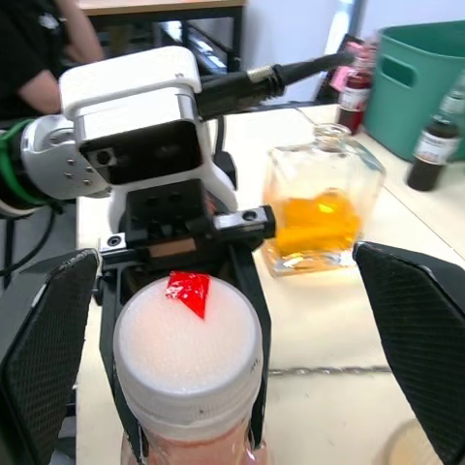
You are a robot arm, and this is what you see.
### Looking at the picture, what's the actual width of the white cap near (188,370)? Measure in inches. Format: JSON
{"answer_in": 1.3}

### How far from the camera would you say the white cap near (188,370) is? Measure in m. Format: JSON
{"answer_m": 0.082}

